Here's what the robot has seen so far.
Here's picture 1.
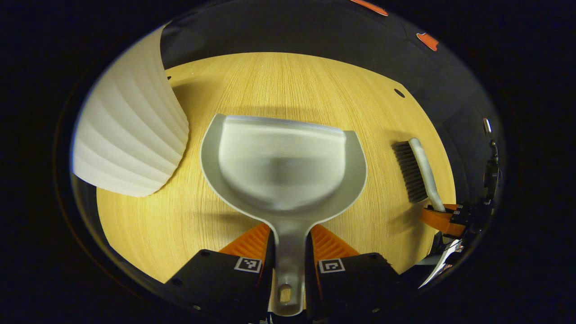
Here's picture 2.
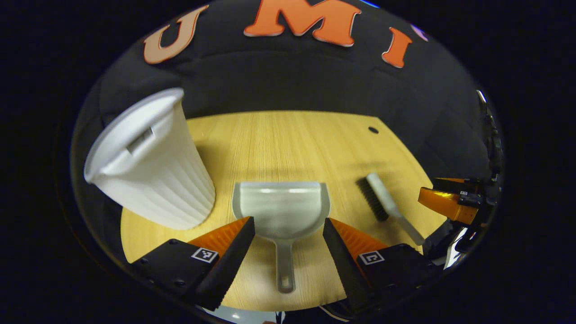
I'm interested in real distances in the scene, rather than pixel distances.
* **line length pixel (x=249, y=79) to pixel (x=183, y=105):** 27.0 centimetres
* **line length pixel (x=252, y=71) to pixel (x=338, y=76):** 28.7 centimetres
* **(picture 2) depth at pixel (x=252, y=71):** 34.8 centimetres
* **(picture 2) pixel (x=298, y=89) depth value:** 42.6 centimetres
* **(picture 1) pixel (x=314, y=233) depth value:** 11.0 centimetres
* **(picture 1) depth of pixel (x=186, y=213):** 16.7 centimetres
